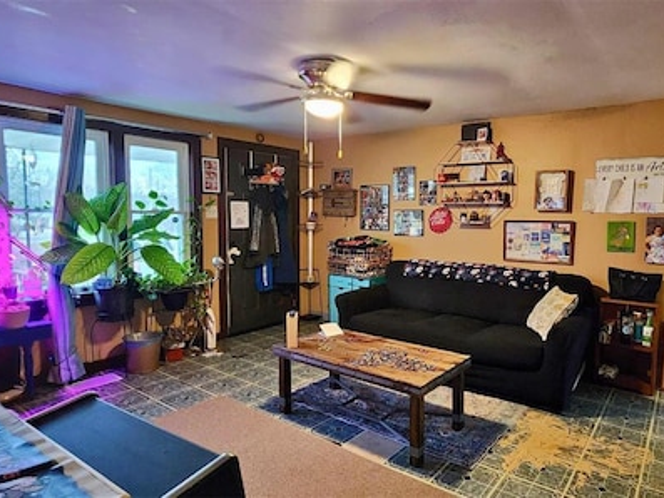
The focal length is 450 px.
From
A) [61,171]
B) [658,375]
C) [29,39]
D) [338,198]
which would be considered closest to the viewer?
[29,39]

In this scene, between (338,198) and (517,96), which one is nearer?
(517,96)

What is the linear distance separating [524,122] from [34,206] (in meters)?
3.94

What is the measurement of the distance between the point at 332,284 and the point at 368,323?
125 cm

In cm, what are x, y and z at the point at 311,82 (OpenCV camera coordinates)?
(-10, -96, 268)

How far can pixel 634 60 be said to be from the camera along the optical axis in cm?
224

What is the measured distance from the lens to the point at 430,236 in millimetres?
4521

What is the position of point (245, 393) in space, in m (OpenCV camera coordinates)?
(-0.61, 1.07, 3.48)

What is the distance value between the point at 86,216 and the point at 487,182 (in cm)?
324

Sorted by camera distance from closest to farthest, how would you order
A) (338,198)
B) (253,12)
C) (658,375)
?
(253,12), (658,375), (338,198)

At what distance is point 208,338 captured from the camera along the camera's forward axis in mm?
4491

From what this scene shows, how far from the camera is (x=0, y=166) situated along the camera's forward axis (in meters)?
3.62

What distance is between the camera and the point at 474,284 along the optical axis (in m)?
3.90

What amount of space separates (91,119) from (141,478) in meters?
3.53

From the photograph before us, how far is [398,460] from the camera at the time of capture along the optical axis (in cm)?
245

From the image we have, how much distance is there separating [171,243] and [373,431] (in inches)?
108

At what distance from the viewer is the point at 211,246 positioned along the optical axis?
4.76m

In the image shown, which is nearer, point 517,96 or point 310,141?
point 517,96

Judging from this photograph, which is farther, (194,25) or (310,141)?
(310,141)

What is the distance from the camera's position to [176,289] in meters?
4.14

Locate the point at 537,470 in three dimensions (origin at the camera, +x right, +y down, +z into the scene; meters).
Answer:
(1.07, 1.15, 2.21)

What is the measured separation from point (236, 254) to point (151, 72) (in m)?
2.25

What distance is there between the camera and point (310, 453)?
2.57m
